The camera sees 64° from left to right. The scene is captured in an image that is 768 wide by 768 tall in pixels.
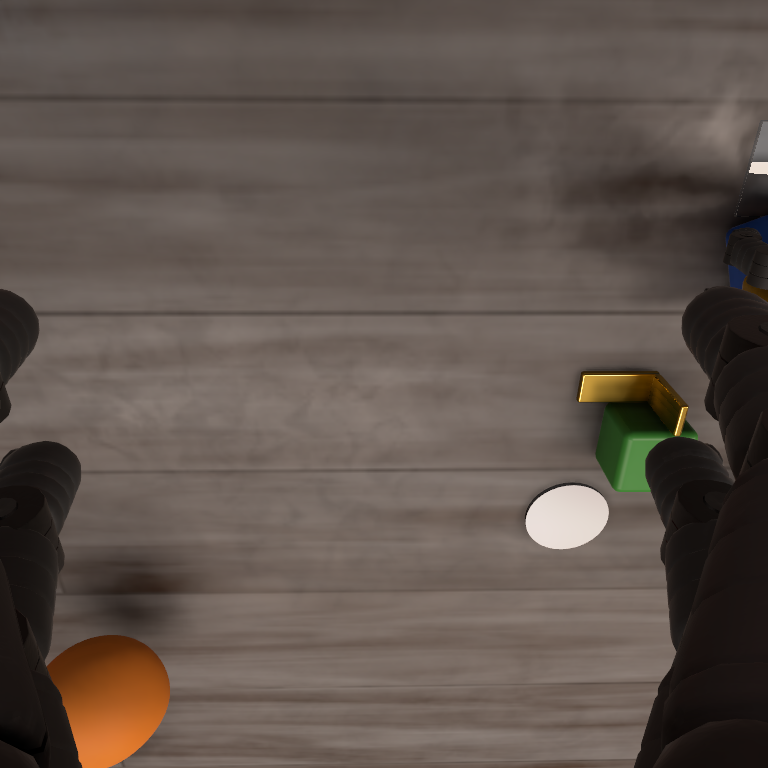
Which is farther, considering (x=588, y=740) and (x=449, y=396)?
(x=588, y=740)

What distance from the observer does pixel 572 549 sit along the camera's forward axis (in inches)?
21.97

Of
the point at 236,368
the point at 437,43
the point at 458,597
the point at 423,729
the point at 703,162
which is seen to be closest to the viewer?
the point at 437,43

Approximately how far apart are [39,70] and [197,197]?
11.1 centimetres

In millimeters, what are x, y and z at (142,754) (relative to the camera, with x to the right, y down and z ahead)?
(-273, 420, 696)

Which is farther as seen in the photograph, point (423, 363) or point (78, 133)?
point (423, 363)

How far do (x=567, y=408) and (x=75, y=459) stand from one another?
1.333 feet

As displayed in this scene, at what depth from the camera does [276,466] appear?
0.507 metres

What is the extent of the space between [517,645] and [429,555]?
0.155 meters

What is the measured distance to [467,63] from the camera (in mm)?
368

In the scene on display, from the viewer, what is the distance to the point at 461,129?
0.386 m

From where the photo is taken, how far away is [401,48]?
1.193 feet

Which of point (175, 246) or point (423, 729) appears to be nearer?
point (175, 246)

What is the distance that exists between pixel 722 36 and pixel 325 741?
0.739 meters

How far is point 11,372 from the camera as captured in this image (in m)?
0.115

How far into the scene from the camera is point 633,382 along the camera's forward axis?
0.469 m

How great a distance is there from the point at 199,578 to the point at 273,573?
6.9 centimetres

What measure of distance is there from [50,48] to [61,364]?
21.2 centimetres

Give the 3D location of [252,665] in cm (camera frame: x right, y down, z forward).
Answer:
(-13.4, 28.7, 62.6)

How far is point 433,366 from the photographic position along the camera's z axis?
0.466 meters

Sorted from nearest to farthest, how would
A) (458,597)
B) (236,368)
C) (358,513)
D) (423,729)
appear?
(236,368), (358,513), (458,597), (423,729)

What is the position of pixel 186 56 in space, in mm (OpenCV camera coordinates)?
(-117, -194, 363)

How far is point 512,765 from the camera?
720 millimetres
